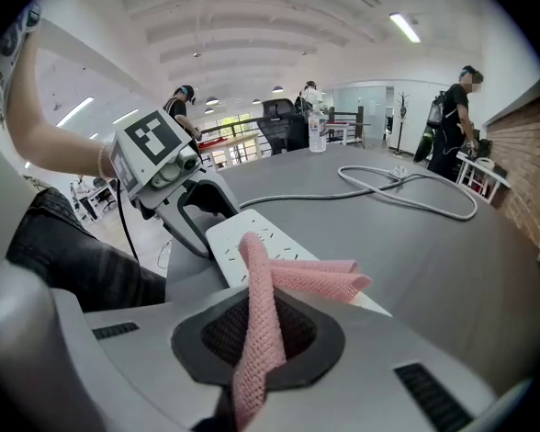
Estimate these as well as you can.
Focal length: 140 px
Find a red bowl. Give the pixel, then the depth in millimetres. This photo doesn't show any red bowl.
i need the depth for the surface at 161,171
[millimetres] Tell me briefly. Relative to the camera, the surface at 161,171 sits at a depth of 140mm.
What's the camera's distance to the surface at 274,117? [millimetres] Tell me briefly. From the lens, the surface at 274,117 is about 1167mm away.
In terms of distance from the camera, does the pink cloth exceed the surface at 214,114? no
